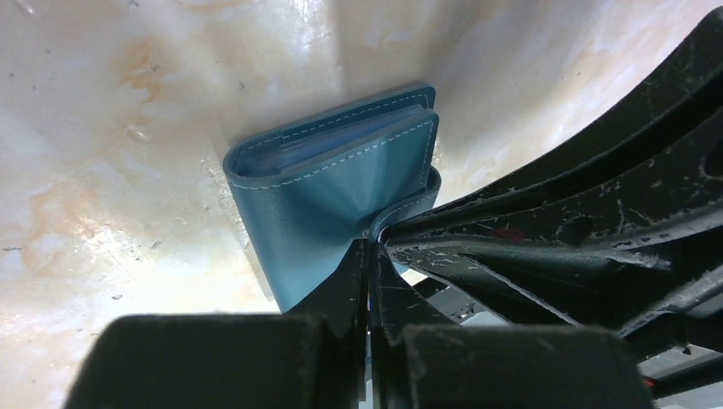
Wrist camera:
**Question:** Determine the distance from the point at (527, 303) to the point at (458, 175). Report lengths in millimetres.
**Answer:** 78 millimetres

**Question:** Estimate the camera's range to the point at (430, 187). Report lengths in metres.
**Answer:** 0.157 metres

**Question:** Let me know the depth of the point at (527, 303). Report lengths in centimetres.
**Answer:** 13.6 centimetres

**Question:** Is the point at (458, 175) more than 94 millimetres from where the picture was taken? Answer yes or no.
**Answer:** Yes

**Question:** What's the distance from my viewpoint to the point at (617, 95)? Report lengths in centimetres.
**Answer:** 22.1 centimetres

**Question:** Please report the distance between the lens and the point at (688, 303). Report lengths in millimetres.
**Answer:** 85 millimetres

